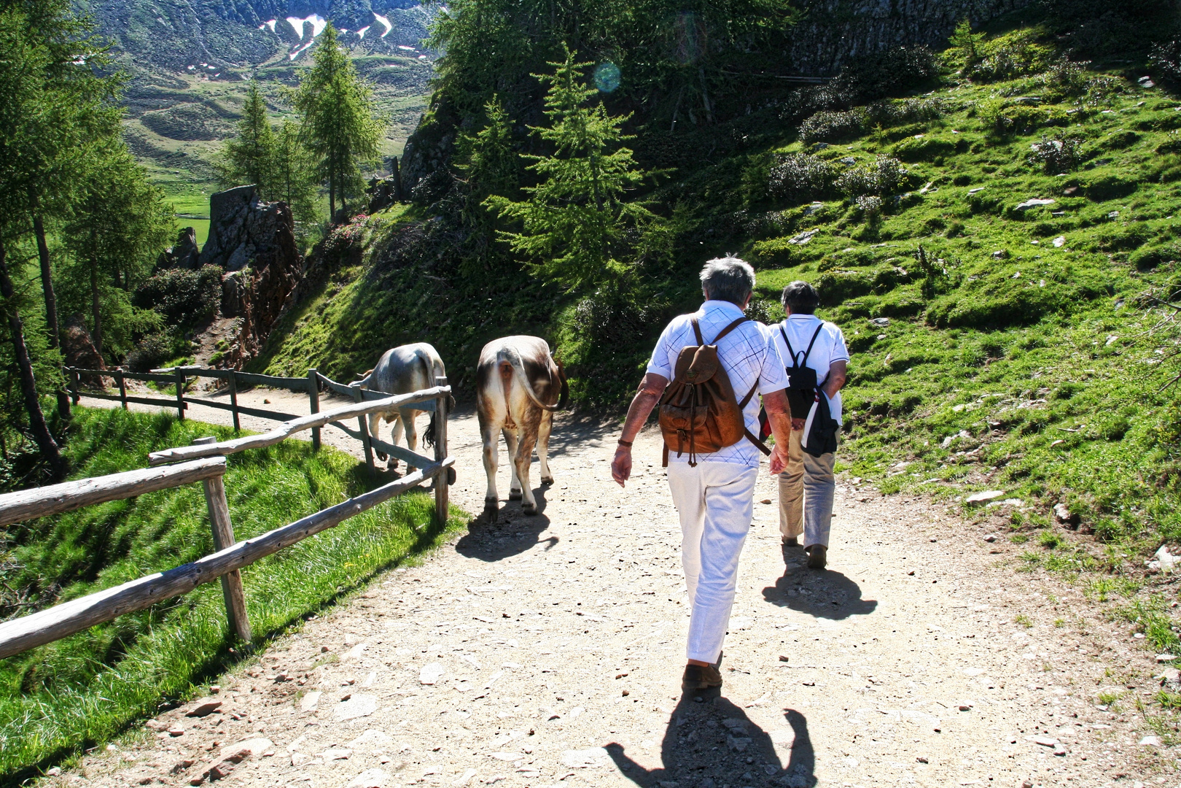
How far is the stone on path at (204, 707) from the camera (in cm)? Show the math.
Opposite edges: (186, 716), (220, 700)
Actual size ~ 22.4 cm
Apparent size = sqrt((220 - 186)**2 + (716 - 700)**2) = 38 px
Focal length ~ 690 px
Depth = focal length * actual size / apparent size = 690 * 22.4 / 38 = 406.7 cm
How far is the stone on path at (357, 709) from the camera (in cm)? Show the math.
Opposite edges: (333, 710), (377, 700)
Actual size ~ 26.5 cm
Apparent size = sqrt((377 - 333)**2 + (710 - 700)**2) = 45 px
Depth = focal length * actual size / apparent size = 690 * 26.5 / 45 = 406.3 cm
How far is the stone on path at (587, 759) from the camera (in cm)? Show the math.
Opposite edges: (559, 761), (608, 756)
Actual size ~ 25.0 cm
Apparent size = sqrt((608 - 559)**2 + (761 - 756)**2) = 49 px
Depth = focal length * actual size / apparent size = 690 * 25.0 / 49 = 352.0 cm
